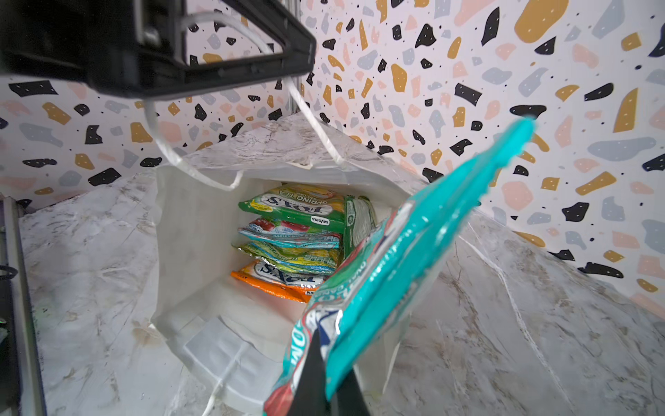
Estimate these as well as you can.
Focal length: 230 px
- How much distance separates the camera from the surface at (400, 389)?
- ~29.4 cm
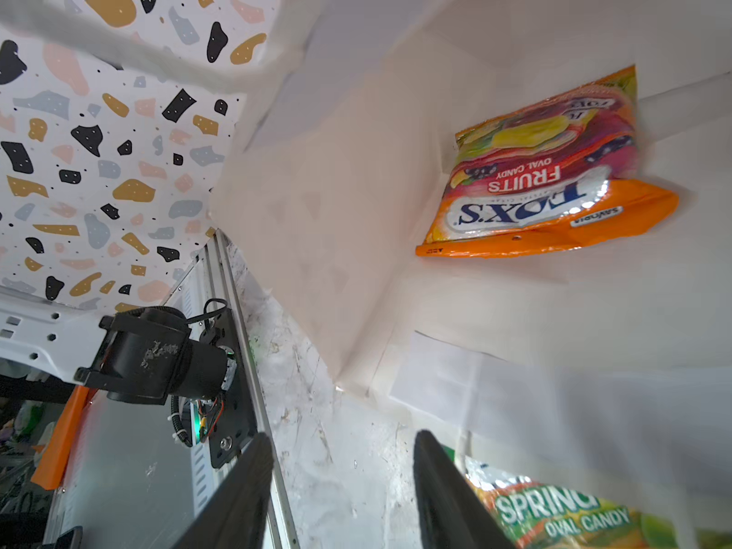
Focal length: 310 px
- How much distance separates the camera from the surface at (505, 193)?
- ~22.6 cm
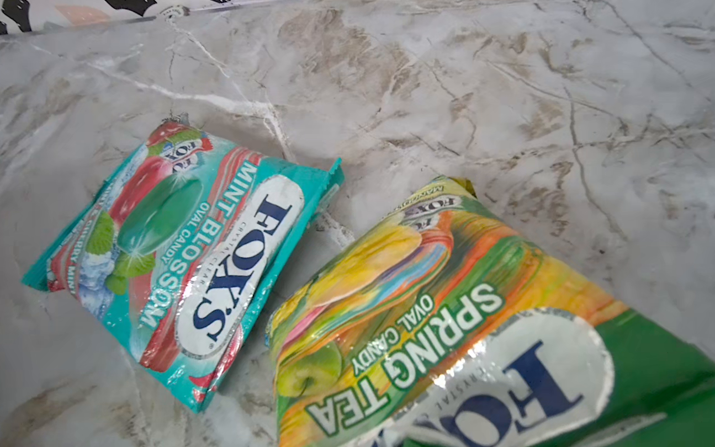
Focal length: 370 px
- How much distance separates the camera from the surface at (9, 88)?
- ~41.6 cm
